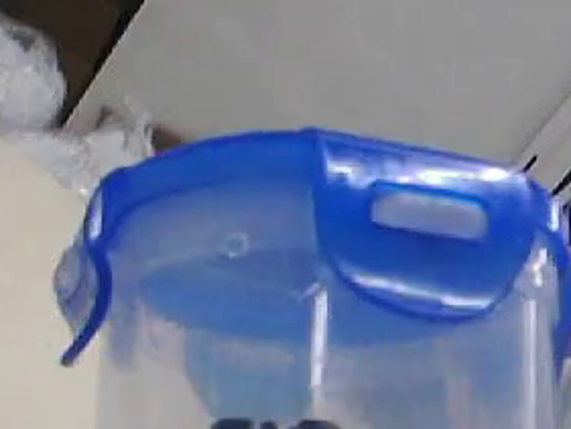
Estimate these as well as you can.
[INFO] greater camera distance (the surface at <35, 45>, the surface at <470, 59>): the surface at <470, 59>
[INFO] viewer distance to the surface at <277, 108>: 2.40 meters
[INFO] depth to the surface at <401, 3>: 2.30 meters
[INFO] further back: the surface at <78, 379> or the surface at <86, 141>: the surface at <86, 141>
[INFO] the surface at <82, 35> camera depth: 2.53 meters
